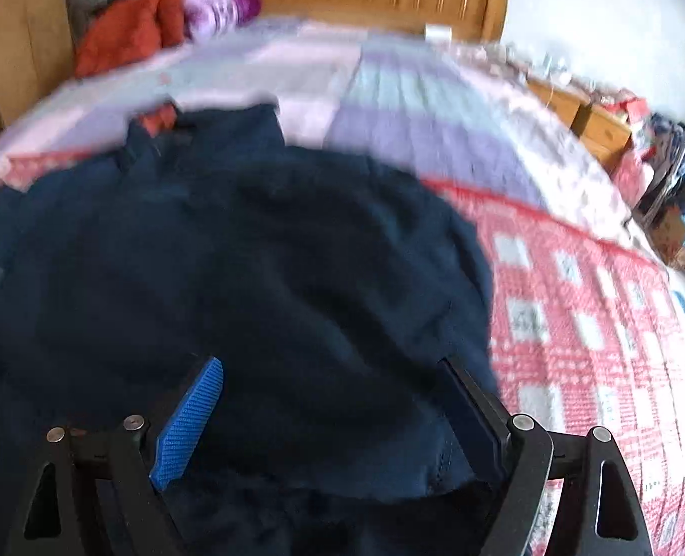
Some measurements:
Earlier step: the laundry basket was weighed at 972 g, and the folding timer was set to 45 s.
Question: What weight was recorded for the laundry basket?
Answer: 972 g

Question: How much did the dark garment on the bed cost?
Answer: I can't tell the price of the dark garment from a photo.

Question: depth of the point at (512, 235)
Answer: 0.294m

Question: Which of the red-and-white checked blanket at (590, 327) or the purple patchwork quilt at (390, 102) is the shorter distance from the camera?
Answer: the red-and-white checked blanket

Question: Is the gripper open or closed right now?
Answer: Open

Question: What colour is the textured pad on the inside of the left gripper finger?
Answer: Blue

